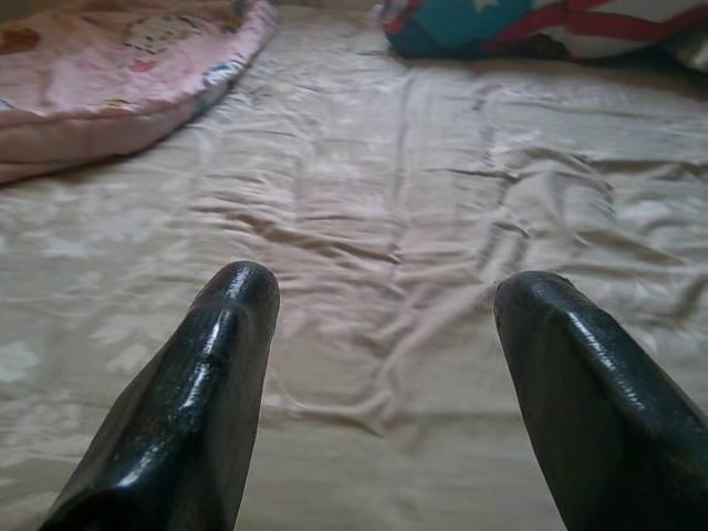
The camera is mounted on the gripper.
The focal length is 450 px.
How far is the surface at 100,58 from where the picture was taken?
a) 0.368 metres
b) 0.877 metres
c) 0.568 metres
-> b
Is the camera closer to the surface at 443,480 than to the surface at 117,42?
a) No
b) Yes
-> b
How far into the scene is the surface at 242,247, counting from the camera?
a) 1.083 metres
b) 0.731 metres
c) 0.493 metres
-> c
